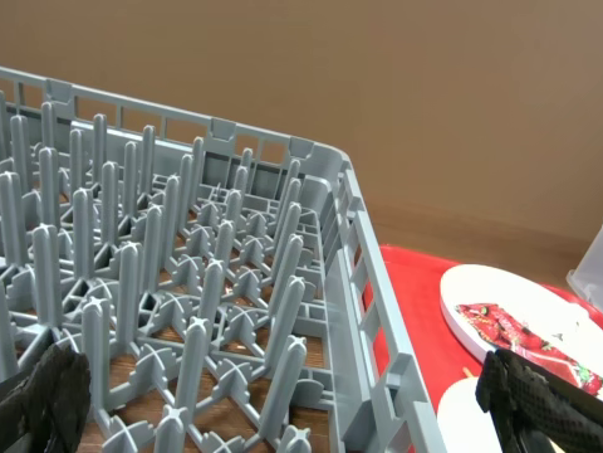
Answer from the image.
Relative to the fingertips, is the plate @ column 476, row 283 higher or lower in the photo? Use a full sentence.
The plate @ column 476, row 283 is higher in the photo.
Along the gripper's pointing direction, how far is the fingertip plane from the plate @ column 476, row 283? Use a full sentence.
The forward offset of the plate @ column 476, row 283 from the gripper's fingertips along the gripper's pointing direction is 31.8 centimetres.
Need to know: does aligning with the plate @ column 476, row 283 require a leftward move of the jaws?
Nope.
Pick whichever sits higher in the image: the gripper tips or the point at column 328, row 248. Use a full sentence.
The point at column 328, row 248 is higher in the image.
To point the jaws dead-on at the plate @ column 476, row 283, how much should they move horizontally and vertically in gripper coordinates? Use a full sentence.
The alignment correction needed for the plate @ column 476, row 283 in gripper coordinates is 21.3 centimetres to the right and 18.9 centimetres down.
